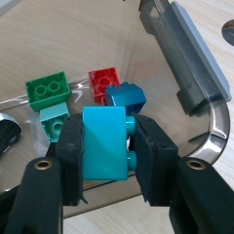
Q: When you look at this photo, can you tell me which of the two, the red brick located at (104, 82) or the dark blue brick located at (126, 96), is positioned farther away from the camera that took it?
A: The red brick.
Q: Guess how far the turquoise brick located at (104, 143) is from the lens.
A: It's about 9.2cm away.
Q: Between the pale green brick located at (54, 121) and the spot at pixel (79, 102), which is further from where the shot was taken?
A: It would be the spot at pixel (79, 102).
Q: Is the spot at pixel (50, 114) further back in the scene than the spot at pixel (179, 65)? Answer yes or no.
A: yes
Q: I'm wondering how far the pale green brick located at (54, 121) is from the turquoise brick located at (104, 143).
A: Somewhere around 14.2cm.
